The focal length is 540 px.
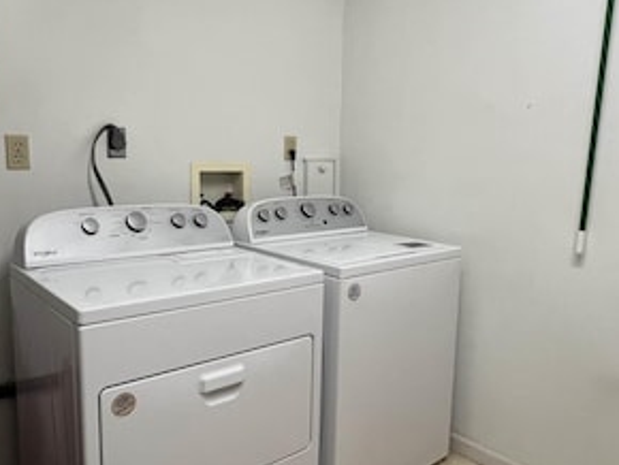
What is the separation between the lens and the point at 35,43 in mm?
1712

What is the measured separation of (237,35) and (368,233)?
987 millimetres

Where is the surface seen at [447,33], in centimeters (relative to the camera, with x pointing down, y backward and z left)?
(-79, -210, -55)

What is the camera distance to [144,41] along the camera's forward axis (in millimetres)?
1930

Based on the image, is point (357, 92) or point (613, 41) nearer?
point (613, 41)

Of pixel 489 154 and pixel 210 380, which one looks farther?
pixel 489 154

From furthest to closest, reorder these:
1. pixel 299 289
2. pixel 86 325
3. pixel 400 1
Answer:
pixel 400 1 > pixel 299 289 > pixel 86 325

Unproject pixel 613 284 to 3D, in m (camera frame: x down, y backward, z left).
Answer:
(0.17, -1.72, -0.99)

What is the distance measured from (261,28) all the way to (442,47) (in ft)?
2.45

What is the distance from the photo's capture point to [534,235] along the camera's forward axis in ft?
6.24

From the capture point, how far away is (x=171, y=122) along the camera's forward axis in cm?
204

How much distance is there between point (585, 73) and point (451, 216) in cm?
70

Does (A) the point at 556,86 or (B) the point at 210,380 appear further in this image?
(A) the point at 556,86

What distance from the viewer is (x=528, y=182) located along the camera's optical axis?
1.90m

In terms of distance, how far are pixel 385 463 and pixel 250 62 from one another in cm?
163

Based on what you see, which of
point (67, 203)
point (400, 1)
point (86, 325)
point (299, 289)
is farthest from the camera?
point (400, 1)

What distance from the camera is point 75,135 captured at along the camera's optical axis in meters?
1.82

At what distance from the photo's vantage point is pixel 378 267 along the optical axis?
172 cm

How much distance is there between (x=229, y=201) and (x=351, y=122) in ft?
2.38

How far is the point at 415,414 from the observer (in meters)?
1.96

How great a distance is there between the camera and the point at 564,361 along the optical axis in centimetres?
186

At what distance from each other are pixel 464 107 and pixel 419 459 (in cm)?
136

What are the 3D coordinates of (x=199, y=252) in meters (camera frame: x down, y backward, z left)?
(0.07, -1.86, 0.37)
